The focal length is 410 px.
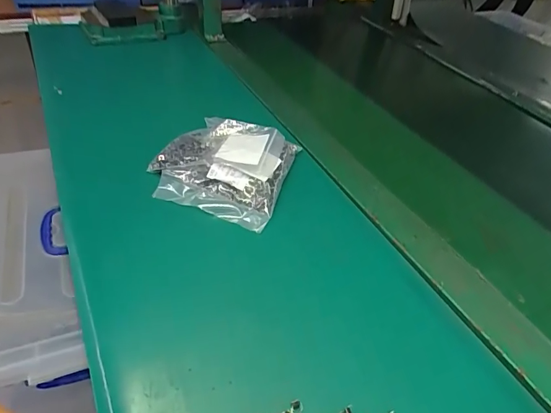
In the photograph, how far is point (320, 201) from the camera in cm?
47.1

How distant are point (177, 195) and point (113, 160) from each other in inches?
22.76

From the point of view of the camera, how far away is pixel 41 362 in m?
0.662

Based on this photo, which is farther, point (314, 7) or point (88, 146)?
point (314, 7)

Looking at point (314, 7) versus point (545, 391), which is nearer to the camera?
point (545, 391)

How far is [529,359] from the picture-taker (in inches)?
13.49

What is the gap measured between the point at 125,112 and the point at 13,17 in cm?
29.3

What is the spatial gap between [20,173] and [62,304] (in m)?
0.369

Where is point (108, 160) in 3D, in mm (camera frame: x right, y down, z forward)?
(-380, -105, 927)

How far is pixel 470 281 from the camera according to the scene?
1.310 feet

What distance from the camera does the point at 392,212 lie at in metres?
0.454

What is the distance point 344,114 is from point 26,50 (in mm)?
1328

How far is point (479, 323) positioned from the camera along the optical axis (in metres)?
0.364

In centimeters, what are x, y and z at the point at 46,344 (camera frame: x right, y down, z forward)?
(-37.7, 22.6, 67.2)

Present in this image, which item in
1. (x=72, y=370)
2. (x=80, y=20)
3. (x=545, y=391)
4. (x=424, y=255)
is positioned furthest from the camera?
(x=80, y=20)

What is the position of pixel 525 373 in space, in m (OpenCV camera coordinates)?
(0.204, 0.136, 0.333)

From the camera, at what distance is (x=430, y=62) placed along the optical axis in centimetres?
115.7

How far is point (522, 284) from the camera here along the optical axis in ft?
1.347

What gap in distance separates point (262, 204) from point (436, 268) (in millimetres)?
190

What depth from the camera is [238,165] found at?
45.7cm

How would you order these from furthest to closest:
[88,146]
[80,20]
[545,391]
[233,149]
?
[88,146], [80,20], [233,149], [545,391]

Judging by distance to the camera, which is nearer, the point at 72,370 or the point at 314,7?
the point at 72,370

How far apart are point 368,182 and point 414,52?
0.799 metres
